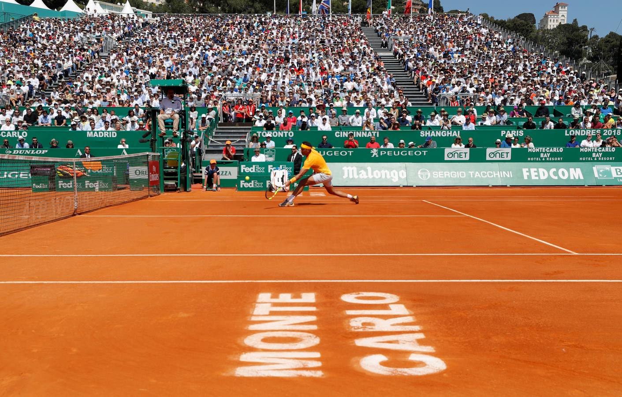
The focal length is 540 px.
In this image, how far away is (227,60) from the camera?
35.8 metres

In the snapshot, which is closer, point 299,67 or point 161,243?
point 161,243

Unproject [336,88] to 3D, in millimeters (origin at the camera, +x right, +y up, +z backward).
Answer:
(1391, 6112, -29781)

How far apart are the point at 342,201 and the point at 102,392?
46.4 feet

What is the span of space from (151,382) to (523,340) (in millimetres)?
3330

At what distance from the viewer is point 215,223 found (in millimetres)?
12648

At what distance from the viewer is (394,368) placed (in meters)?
4.38

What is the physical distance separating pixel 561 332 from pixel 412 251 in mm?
4096

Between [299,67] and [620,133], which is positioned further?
[299,67]

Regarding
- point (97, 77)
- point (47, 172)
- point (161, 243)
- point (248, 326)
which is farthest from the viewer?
point (97, 77)

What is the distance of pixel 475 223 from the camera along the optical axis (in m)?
12.7

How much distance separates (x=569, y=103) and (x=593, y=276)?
24.2 m

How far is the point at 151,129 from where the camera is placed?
20750 mm

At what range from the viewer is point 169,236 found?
1079 cm

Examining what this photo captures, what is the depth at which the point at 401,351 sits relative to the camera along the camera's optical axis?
4.74m

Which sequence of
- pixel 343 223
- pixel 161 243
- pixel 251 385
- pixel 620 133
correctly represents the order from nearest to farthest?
pixel 251 385, pixel 161 243, pixel 343 223, pixel 620 133

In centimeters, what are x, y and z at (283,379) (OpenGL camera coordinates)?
(-21, -140, -418)

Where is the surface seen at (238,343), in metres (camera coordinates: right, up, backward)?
(-0.66, -1.33, -4.93)

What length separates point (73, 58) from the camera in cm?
3725

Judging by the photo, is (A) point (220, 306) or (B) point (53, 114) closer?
(A) point (220, 306)

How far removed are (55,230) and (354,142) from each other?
15265 mm

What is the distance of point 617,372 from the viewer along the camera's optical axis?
4.30m

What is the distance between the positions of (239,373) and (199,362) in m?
0.42
